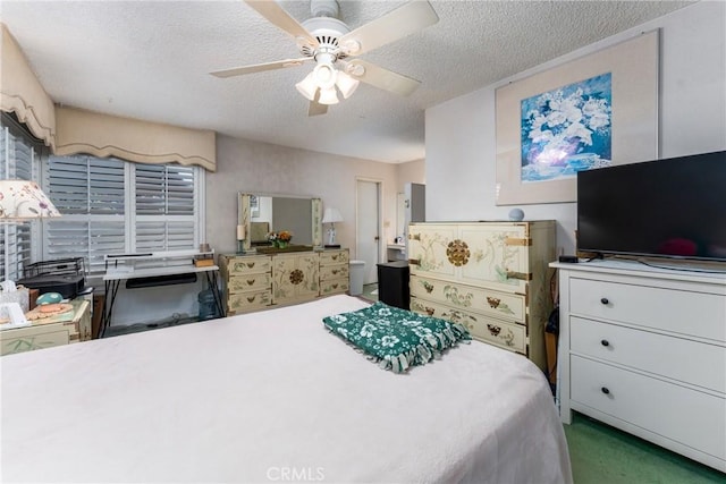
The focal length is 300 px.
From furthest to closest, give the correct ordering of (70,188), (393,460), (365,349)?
1. (70,188)
2. (365,349)
3. (393,460)

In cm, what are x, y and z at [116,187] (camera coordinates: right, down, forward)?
(-289, -64, 350)

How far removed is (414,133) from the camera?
4035 millimetres

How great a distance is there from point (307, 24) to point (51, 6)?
1484 mm

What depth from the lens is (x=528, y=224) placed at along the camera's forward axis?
2061 millimetres

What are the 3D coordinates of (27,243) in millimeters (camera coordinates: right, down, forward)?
(-3269, 11, 2920)

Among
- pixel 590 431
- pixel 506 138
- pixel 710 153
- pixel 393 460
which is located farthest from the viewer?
pixel 506 138

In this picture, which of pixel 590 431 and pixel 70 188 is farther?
pixel 70 188

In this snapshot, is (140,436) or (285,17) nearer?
(140,436)

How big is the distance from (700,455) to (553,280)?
1159 millimetres

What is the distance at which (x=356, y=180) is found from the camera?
547 cm

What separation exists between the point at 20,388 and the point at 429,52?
9.04 feet

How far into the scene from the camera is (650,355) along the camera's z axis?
156cm

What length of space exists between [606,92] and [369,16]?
170 centimetres

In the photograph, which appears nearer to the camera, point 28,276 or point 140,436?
point 140,436

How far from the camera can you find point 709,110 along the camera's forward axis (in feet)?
5.65

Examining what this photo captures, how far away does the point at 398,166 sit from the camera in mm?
6023

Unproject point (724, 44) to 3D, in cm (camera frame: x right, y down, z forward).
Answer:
(203, -111, 168)

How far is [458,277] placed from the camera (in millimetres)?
2479

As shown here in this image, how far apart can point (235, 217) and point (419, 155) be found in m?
3.22

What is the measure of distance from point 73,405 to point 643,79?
3.26 meters

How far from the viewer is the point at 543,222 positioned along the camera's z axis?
2197mm

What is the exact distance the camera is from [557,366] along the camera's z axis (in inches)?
76.5
